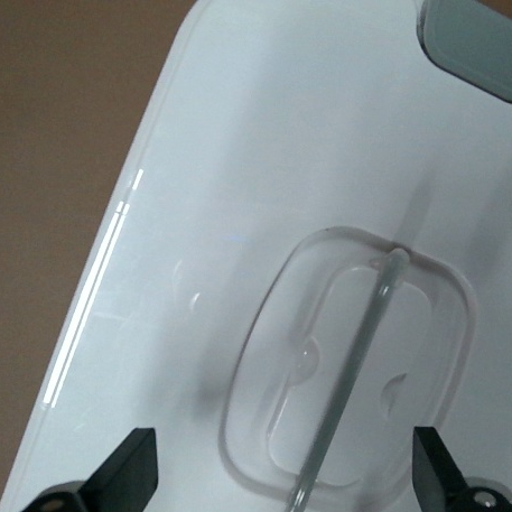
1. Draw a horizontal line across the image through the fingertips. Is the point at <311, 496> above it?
nope
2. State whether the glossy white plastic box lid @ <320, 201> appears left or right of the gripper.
right
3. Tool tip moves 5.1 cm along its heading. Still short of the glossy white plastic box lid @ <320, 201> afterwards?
nope
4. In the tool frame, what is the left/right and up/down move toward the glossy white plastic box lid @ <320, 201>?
1.4 cm to the right, then 9.1 cm up
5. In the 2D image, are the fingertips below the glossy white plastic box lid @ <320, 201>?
yep
